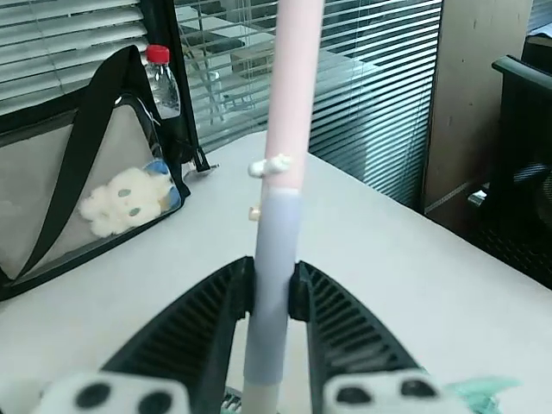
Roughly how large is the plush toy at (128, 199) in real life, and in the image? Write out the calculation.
Physical size: about 12.5 cm
Endpoints: (89, 219), (170, 179)
Size in pixels = sqrt((170 - 89)^2 + (219 - 179)^2) = 90 px
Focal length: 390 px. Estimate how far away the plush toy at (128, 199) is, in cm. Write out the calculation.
Depth = focal length * physical size / size in pixels = 390 * 12.5 / 90 = 54.2 cm
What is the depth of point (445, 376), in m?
0.409
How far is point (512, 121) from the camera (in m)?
0.621
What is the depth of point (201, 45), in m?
0.765
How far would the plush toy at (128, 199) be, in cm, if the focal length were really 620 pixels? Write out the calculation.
Depth = focal length * physical size / size in pixels = 620 * 12.5 / 90 = 86.1 cm
